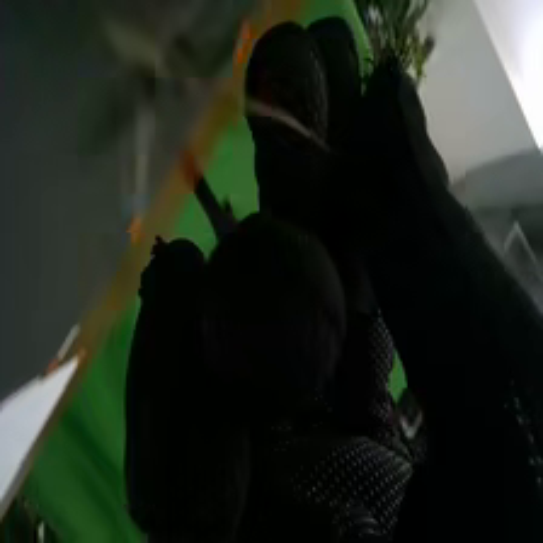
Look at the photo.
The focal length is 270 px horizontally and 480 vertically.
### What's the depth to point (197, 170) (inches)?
Close to 16.1 in.

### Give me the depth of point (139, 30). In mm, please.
It's about 144 mm away.

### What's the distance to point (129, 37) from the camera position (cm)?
14.1 cm from the camera.

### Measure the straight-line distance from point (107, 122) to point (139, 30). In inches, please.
Somewhere around 1.5 in.

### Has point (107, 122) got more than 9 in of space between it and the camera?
no

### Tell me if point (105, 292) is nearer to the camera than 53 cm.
yes

